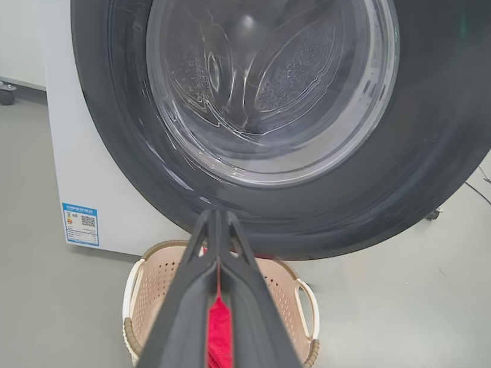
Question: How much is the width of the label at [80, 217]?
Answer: 6.6cm

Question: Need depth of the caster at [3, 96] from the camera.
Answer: 95.2cm

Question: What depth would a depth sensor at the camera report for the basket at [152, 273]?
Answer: 47.4cm

